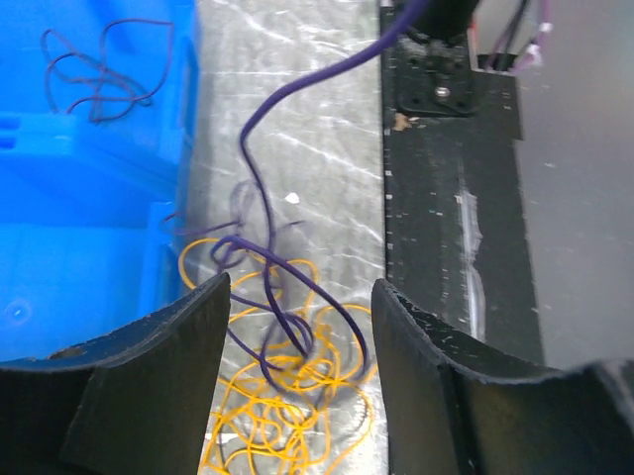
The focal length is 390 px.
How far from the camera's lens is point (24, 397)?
0.047m

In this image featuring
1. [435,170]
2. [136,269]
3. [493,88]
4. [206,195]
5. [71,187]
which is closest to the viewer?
[71,187]

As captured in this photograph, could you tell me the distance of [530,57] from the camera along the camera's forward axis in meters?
0.363

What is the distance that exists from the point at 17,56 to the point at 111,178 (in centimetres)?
20.3

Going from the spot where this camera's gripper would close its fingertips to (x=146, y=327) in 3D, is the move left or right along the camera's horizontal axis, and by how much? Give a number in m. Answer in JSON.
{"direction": "left", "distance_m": 0.035}

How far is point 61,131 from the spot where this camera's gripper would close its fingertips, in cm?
14.2

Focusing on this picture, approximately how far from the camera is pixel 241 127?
1.052 feet

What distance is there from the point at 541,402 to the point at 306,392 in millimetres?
246

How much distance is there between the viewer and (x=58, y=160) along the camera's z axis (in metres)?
0.189

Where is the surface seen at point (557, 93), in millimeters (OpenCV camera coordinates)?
(223, -135, 354)

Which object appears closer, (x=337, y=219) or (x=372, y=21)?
(x=337, y=219)

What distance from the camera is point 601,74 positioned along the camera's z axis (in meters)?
0.365

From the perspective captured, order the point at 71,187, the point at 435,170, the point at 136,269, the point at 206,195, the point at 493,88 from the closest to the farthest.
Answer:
the point at 71,187 → the point at 136,269 → the point at 206,195 → the point at 435,170 → the point at 493,88

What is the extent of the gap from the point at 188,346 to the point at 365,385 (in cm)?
20.1

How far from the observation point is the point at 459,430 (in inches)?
2.31

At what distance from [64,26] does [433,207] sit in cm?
31.8

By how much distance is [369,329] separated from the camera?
286mm

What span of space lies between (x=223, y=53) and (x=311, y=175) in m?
0.138

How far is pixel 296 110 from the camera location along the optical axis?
0.330 meters

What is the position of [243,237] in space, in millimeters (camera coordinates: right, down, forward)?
(-55, -2, 295)

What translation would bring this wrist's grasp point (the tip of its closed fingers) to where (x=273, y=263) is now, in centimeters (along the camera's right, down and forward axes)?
(-2.5, 0.0, 14.3)

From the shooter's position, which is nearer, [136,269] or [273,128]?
[136,269]

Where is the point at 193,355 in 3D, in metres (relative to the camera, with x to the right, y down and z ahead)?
(-0.033, 0.031, 0.105)

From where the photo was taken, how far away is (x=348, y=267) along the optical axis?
0.973ft

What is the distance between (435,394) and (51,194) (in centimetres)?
24.3

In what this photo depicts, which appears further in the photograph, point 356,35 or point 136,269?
point 356,35

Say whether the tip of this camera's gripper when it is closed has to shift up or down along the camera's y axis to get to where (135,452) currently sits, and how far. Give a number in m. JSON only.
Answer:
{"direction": "down", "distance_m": 0.024}
